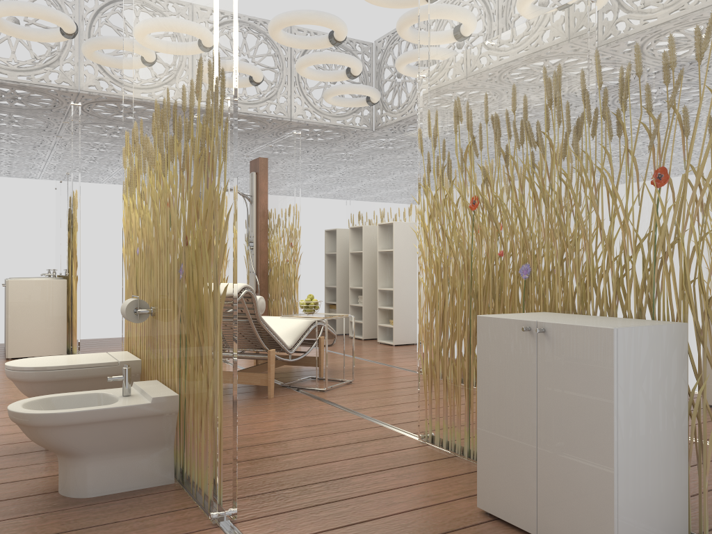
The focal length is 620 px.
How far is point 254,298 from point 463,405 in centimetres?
176

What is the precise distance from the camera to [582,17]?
91.6 inches

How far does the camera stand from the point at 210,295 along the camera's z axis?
2.19 meters

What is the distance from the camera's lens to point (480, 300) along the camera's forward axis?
2.81 meters

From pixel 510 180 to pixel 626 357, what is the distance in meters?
1.07

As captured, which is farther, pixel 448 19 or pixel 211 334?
pixel 448 19

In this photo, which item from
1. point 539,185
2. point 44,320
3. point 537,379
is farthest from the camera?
point 44,320

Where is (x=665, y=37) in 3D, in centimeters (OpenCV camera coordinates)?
(102, -76, 204)

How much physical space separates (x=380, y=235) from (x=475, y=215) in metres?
4.76

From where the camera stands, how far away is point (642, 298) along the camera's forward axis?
6.91 feet

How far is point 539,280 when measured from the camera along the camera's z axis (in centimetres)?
250

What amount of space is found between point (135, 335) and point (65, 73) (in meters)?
4.40

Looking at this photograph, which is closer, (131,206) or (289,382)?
(131,206)

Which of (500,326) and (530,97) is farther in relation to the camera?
(530,97)

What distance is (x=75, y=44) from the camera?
6571 millimetres

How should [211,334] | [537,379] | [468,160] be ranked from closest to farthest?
[537,379], [211,334], [468,160]

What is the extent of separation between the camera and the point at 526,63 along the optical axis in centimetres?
257

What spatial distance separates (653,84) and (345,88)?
18.2ft

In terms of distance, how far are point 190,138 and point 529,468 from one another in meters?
1.74

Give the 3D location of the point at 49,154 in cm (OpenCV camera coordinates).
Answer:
(-503, -184, 1012)

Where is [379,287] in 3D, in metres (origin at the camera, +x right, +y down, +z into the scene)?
(0.30, 0.25, 7.58)

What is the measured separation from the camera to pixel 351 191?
8.86 m

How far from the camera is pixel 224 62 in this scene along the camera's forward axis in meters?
2.28
